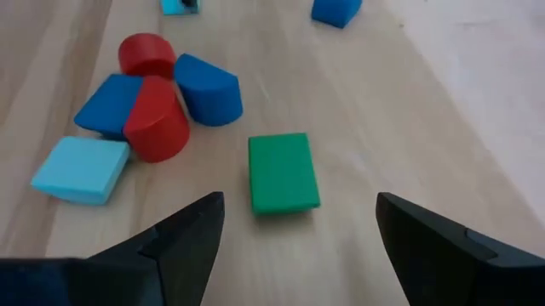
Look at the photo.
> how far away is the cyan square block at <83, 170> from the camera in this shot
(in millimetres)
131
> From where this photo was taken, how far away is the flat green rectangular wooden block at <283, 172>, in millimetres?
125
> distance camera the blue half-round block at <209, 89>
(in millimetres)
142
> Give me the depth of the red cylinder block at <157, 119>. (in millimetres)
134
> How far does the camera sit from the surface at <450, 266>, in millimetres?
67
